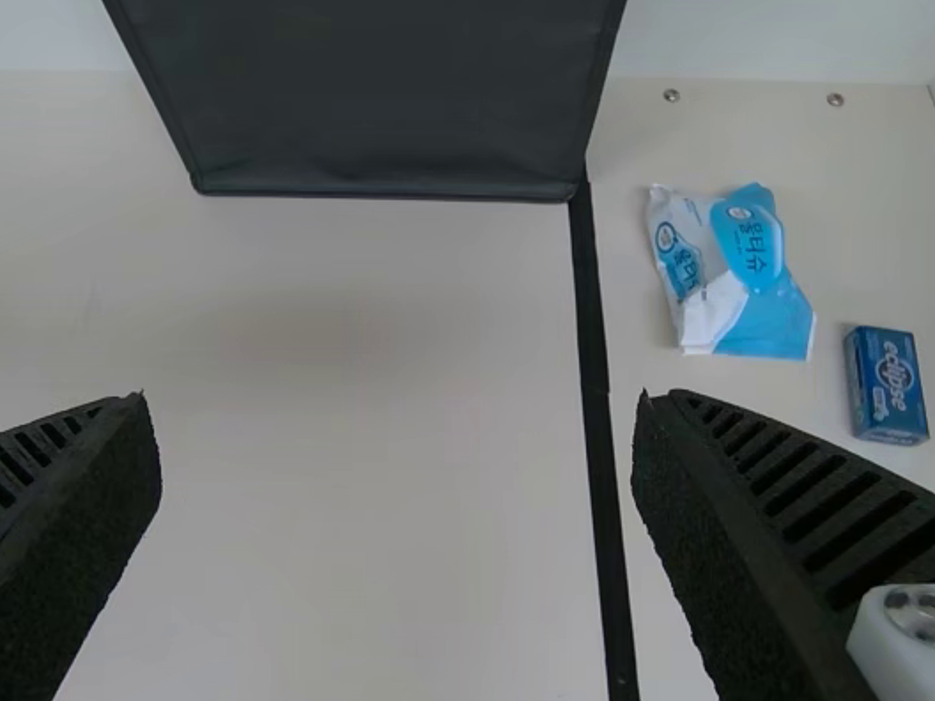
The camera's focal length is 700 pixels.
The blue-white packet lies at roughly 44 cm from the camera.
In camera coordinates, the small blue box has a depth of 46 cm.
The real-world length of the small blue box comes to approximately 8 cm.
